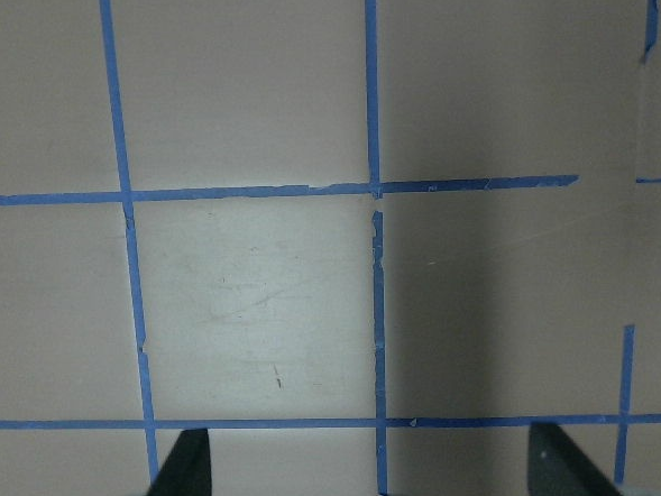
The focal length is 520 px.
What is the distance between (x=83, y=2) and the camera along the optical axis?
470 mm

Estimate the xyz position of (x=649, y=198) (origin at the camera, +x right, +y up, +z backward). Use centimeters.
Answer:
(29.5, 4.6, -48.3)

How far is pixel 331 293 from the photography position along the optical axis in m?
0.510

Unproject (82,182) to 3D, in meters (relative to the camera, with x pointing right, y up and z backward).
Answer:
(-0.239, 0.063, -0.499)

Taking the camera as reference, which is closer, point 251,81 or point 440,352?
point 251,81

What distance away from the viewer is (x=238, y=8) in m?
0.466

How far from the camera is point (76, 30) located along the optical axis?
1.557ft

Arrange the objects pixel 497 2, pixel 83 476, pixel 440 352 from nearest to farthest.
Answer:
pixel 497 2 → pixel 440 352 → pixel 83 476

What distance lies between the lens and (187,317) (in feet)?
1.706

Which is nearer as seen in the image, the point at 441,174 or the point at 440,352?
the point at 441,174

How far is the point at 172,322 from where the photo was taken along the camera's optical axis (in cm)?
52.2

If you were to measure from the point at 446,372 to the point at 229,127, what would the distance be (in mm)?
318

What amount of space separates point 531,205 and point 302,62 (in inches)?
9.83

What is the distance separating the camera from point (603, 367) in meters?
0.514

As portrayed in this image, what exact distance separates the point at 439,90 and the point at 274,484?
430 mm

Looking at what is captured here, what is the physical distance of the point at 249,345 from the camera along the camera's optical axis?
52.3 cm

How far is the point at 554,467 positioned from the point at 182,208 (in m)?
0.432

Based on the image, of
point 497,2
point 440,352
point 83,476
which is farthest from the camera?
point 83,476

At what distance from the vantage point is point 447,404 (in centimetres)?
52.7

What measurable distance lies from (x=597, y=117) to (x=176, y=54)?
0.386 metres

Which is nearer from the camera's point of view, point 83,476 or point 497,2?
point 497,2

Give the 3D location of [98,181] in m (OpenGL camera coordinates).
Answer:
(-0.224, 0.064, -0.499)

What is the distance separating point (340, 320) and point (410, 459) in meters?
0.166
